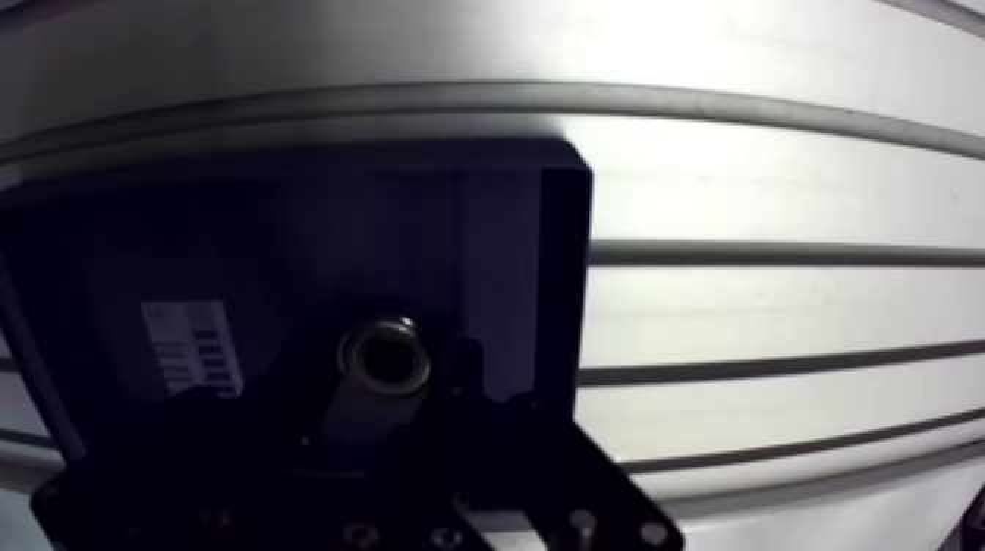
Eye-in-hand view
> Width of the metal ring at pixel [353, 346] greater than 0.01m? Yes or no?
yes
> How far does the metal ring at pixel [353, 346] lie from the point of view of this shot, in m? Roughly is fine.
0.17m
